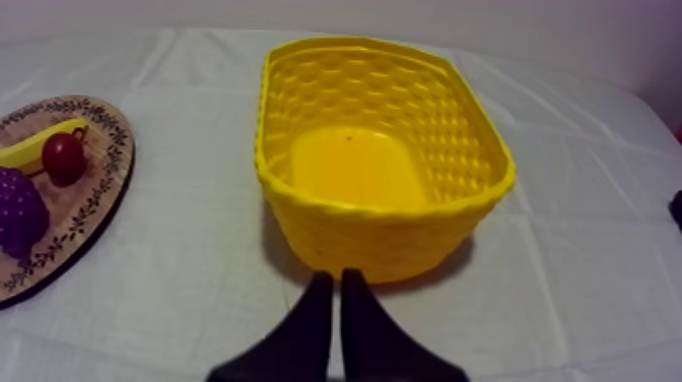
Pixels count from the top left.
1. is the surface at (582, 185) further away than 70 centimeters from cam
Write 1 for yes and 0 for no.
0
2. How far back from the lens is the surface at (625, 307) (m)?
0.305 meters
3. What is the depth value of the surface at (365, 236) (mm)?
228 millimeters
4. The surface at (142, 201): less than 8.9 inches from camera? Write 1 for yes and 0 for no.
0
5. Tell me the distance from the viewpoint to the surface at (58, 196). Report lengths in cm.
30.9 centimeters
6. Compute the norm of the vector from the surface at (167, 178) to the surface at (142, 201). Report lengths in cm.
3.6 centimeters
